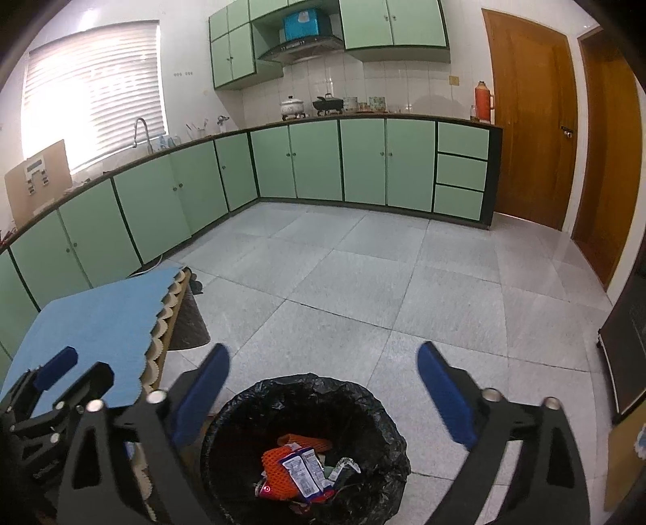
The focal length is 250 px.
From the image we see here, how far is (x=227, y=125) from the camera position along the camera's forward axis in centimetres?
229.8

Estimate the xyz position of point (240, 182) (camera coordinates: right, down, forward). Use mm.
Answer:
(-793, -877, 2141)

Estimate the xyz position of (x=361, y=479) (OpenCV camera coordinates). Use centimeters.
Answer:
(6.9, 37.1, 33.1)

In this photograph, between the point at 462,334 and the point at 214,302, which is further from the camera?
the point at 214,302

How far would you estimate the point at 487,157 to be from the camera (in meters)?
1.286

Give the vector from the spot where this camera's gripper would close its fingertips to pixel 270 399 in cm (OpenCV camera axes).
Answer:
(-10.5, 20.7, 30.4)

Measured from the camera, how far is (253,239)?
1708 millimetres

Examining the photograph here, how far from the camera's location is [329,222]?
182.6 cm

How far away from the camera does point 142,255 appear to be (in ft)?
4.694

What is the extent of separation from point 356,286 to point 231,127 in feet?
8.093

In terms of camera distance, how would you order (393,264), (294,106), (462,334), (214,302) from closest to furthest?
(462,334) < (214,302) < (393,264) < (294,106)

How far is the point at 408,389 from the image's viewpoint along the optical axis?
0.708m

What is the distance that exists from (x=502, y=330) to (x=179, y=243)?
224.1 centimetres

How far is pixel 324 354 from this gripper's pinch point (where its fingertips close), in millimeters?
777

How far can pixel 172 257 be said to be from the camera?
5.366 feet

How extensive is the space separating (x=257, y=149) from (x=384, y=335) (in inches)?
81.78

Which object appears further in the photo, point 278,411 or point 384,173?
point 384,173

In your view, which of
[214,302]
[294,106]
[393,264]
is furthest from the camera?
[294,106]

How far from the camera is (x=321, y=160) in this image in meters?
1.913

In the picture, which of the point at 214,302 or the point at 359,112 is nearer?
the point at 214,302

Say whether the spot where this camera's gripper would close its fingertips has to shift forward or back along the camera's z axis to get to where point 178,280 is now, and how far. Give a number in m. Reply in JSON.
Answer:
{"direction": "forward", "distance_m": 0.275}

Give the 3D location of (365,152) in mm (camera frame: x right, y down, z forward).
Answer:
(316, -936, 1706)

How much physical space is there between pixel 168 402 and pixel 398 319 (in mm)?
989

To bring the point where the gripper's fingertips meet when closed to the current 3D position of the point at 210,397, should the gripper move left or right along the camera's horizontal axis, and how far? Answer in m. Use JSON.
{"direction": "left", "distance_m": 0.050}

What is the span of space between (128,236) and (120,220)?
0.426 feet

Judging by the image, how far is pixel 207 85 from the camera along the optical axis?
1891 mm

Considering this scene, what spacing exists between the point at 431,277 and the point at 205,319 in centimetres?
112.9
